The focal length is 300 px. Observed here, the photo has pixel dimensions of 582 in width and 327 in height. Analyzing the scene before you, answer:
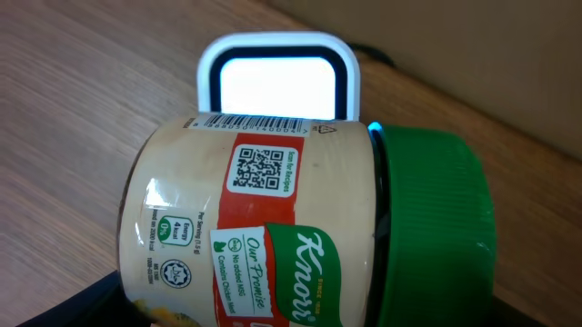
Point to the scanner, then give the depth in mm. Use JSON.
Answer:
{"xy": [276, 82], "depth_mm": 158}

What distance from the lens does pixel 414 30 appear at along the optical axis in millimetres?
238

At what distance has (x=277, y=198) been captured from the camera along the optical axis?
64 mm

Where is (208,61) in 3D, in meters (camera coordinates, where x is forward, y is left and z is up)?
(0.158, 0.043, 0.055)

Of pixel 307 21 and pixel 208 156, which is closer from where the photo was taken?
pixel 208 156

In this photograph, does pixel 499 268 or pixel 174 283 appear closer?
pixel 174 283

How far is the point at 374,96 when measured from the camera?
0.243 meters

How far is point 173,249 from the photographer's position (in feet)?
0.212

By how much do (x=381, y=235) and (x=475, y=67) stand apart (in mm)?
229

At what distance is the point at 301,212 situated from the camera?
6.3cm

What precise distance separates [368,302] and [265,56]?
13.1 centimetres

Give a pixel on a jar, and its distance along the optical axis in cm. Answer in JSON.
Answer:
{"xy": [272, 226], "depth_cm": 6.2}

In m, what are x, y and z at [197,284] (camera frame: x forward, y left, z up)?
(0.066, 0.020, -0.027)

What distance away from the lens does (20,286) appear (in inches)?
8.79

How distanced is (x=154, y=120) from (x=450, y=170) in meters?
0.233

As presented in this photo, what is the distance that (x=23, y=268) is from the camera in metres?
0.226

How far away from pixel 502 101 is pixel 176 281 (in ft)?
0.874

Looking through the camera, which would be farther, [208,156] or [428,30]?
[428,30]

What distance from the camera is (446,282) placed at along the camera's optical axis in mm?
61
